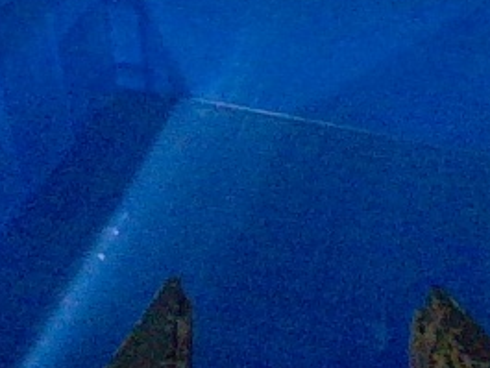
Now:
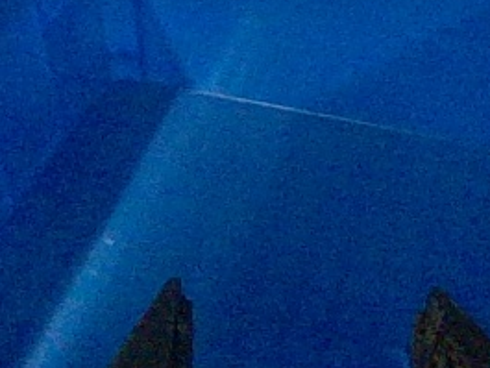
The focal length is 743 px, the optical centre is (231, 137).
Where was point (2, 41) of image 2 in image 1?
[23, 48]
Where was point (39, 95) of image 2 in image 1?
[53, 99]
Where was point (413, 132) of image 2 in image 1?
[393, 136]
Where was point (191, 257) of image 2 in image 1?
[189, 245]
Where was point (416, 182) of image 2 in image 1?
[395, 180]
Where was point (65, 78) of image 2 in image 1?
[76, 85]
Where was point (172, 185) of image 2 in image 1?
[173, 183]
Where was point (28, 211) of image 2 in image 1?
[41, 204]
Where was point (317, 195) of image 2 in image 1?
[304, 191]
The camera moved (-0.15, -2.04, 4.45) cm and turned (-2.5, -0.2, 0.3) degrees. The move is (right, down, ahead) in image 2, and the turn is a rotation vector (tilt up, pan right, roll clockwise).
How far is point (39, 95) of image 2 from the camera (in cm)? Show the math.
Same point in image 1: (53, 99)
Lens distortion: small
Without the rotation = (53, 99) rotated by (2.5, 0.2, -0.3) degrees = (55, 67)
Parallax in y = 67 - 95 = -28 px
Pixels from centre = 67 - 137 = -70 px
Depth = (focal length * move down - pixels from centre * move ahead) / parallax = (743 * (-2.04) - (-70) * 4.45) / (-28) = (-1515.72 - (-311.5)) / (-28) = -1204.22 / (-28) = 43.0 cm
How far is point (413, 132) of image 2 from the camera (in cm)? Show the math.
Same point in image 1: (393, 136)
Lens distortion: small
Without the rotation = (393, 136) rotated by (2.5, 0.2, -0.3) degrees = (396, 103)
Parallax in y = 103 - 132 = -29 px
Pixels from centre = 103 - 137 = -34 px
Depth = (focal length * move down - pixels from centre * move ahead) / parallax = (743 * (-2.04) - (-34) * 4.45) / (-29) = (-1515.72 - (-151.3)) / (-29) = -1364.42 / (-29) = 47.0 cm
